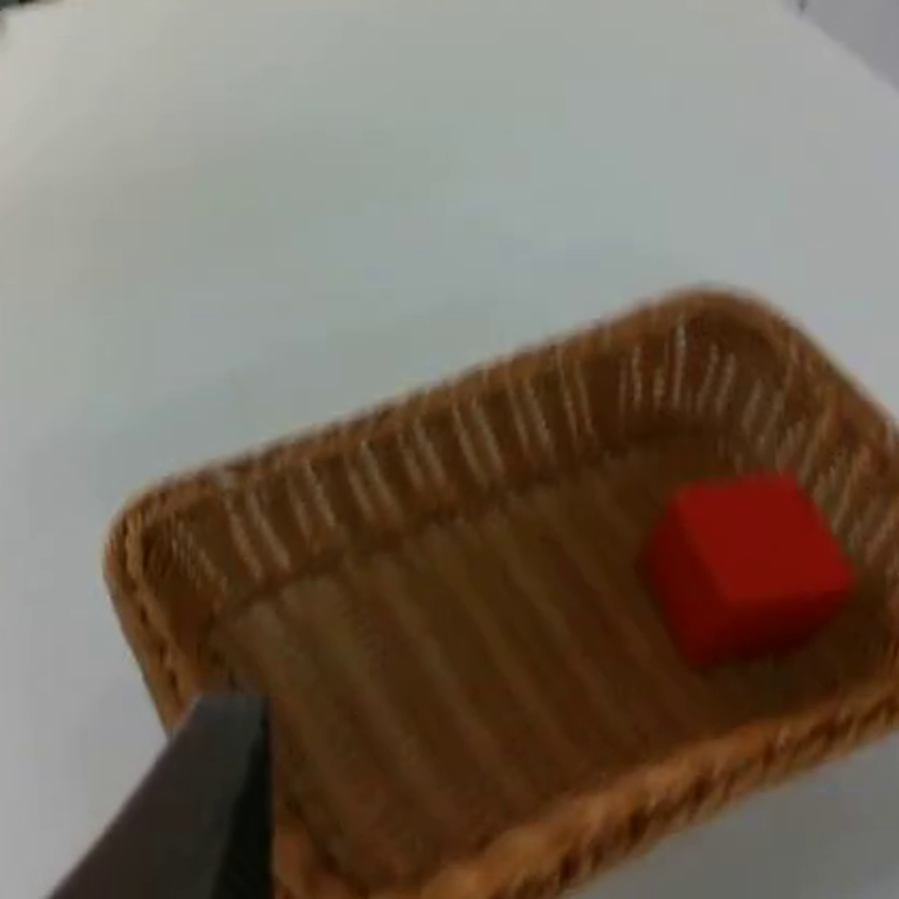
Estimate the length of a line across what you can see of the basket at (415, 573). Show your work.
Actual span ≈ 18.8 cm
Opposite edges: (482, 367), (655, 838)
Span in the image = sqrt((655 - 482)^2 + (838 - 367)^2) = 502 px
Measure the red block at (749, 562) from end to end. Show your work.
Actual span ≈ 6.7 cm
Opposite edges: (657, 603), (828, 528)
Span in the image = sqrt((828 - 657)^2 + (603 - 528)^2) = 187 px
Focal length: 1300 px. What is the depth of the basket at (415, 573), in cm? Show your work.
Distance = focal length * actual span / span in the image = 1300 * 18.8 / 502 = 48.7 cm
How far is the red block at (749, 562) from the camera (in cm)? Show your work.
Distance = focal length * actual span / span in the image = 1300 * 6.7 / 187 = 46.6 cm
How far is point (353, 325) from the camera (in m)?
0.613
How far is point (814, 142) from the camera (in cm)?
70.0
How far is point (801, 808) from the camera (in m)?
0.474
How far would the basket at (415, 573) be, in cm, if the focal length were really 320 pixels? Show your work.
Distance = focal length * actual span / span in the image = 320 * 18.8 / 502 = 12.0 cm
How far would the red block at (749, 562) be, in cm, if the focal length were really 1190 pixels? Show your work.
Distance = focal length * actual span / span in the image = 1190 * 6.7 / 187 = 42.6 cm
